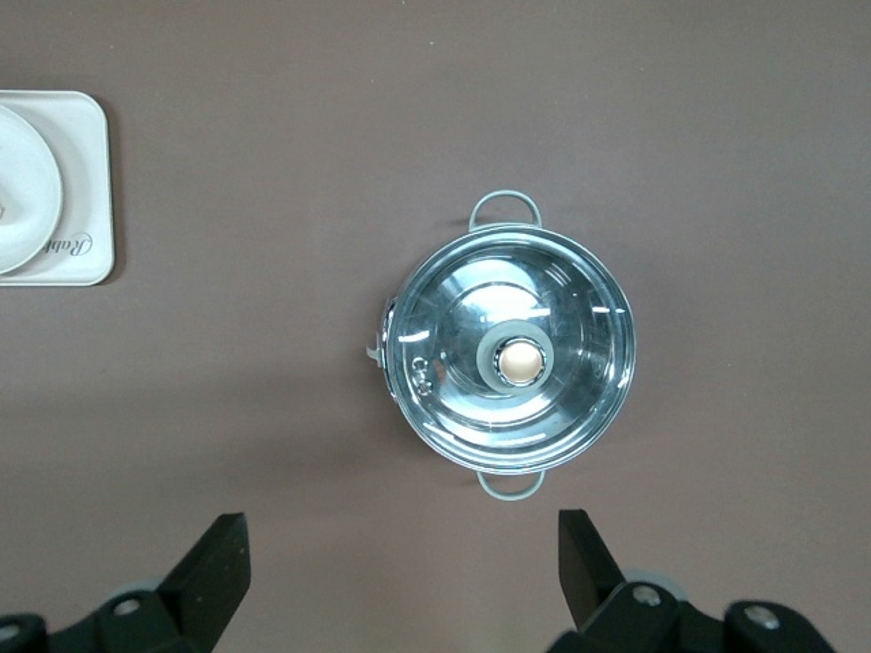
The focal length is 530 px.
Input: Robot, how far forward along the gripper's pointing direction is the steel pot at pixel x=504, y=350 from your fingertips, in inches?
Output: For the fingertips to be even with the steel pot at pixel x=504, y=350, the arm must advance 11.8in.
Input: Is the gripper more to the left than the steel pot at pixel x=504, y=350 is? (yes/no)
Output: Yes.
